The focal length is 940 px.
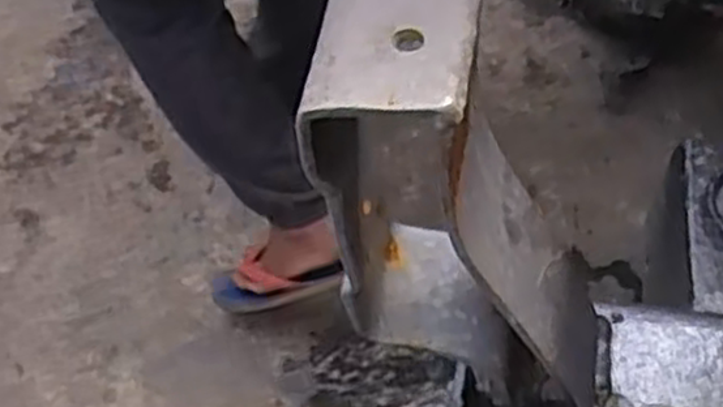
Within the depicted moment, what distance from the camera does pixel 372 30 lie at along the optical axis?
0.799ft

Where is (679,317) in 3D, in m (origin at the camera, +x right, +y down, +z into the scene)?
(0.139, 0.050, 0.403)

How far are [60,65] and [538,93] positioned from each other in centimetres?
92.7

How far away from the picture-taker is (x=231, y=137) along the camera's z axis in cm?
125.3

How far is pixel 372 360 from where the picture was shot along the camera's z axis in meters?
1.43

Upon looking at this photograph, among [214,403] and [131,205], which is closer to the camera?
[214,403]

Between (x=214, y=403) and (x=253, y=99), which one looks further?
(x=214, y=403)

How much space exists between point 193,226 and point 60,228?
22.7 cm

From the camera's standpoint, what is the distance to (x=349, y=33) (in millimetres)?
245

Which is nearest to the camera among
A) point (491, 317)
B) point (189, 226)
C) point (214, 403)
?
point (491, 317)

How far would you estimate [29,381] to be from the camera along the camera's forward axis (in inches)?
59.11

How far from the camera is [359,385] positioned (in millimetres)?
1420

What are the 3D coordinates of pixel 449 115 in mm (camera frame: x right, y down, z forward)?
(21, -21, 225)

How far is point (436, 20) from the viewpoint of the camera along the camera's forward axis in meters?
0.24

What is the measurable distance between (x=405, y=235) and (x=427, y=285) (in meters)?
0.02

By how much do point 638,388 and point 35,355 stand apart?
131.5 cm

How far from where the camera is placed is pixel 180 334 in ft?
4.95

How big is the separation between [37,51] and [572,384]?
1.76 m

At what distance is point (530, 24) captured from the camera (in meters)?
1.84

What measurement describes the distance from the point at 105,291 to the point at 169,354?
0.541ft

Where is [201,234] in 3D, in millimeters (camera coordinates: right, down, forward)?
(-268, 52, 1626)

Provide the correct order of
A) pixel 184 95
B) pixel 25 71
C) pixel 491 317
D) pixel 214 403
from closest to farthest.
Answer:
pixel 491 317, pixel 184 95, pixel 214 403, pixel 25 71

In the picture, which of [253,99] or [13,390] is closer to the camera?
[253,99]
